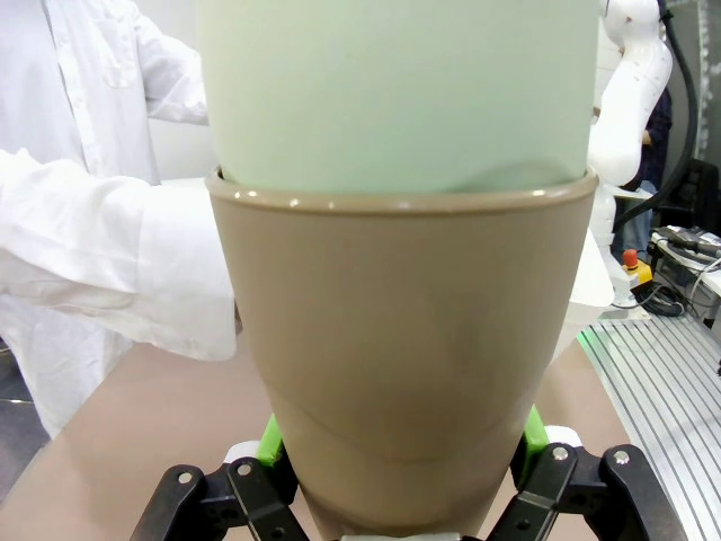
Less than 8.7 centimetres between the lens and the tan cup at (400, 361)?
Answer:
Yes.
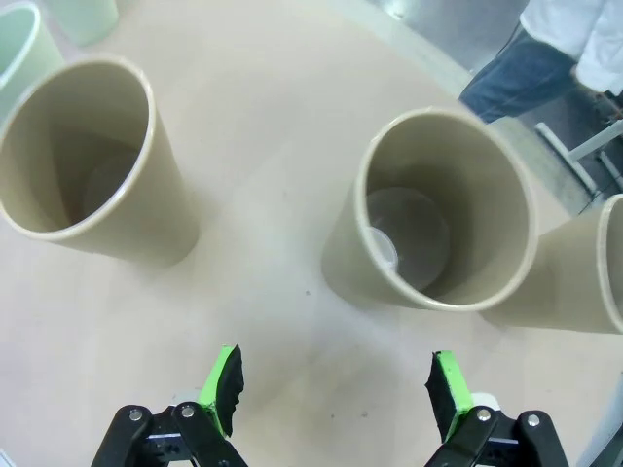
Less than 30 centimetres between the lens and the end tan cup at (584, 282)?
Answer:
Yes.
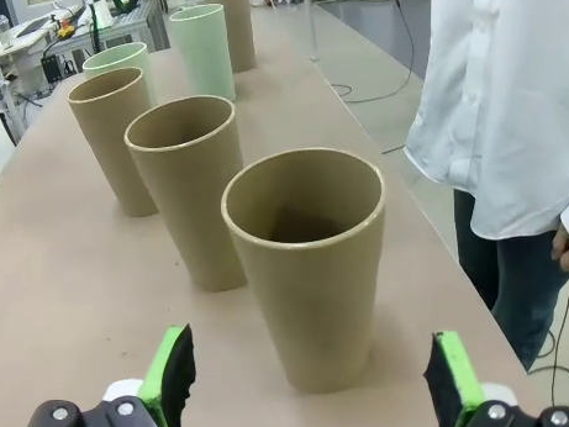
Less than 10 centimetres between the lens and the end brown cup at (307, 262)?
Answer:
No.
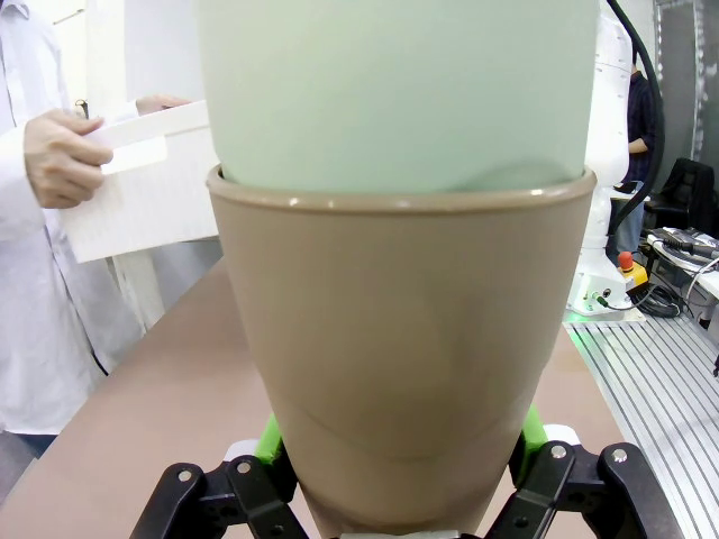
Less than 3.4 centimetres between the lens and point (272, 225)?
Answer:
No.
